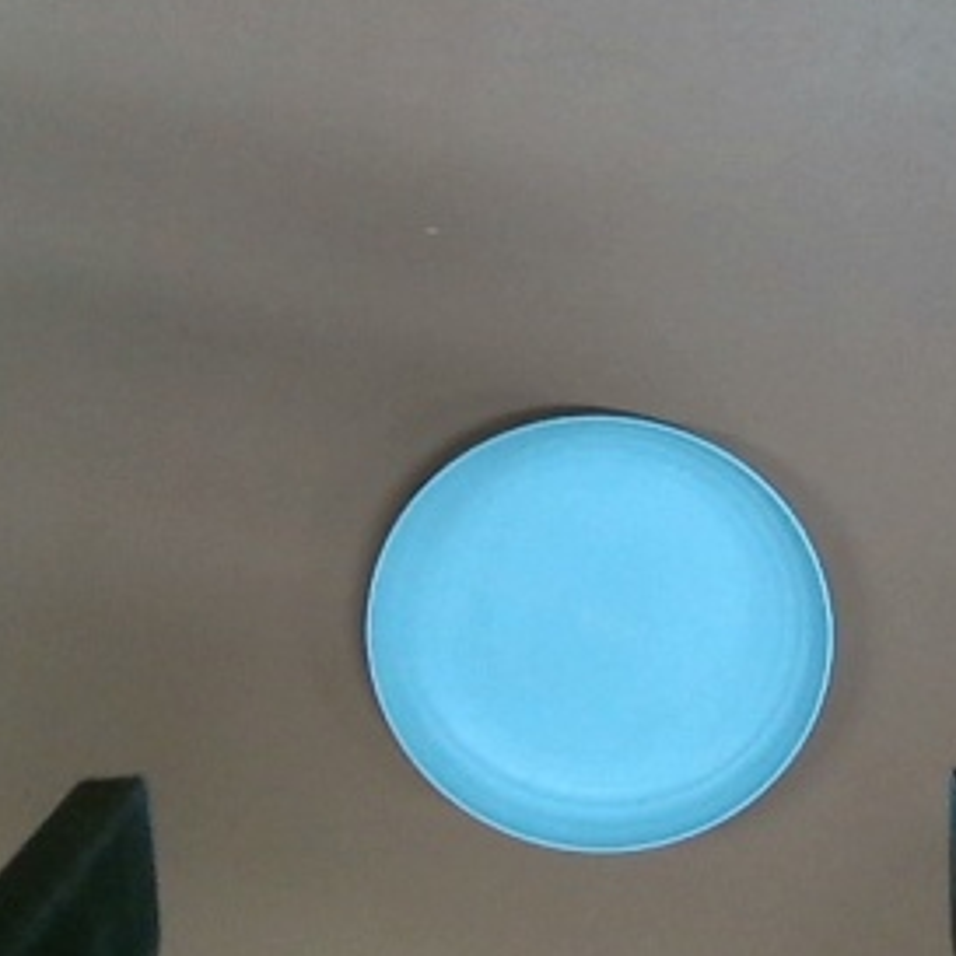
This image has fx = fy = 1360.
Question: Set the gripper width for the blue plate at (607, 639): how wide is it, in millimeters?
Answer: About 205 mm across.

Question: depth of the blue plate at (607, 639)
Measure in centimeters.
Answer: About 60.3 cm.

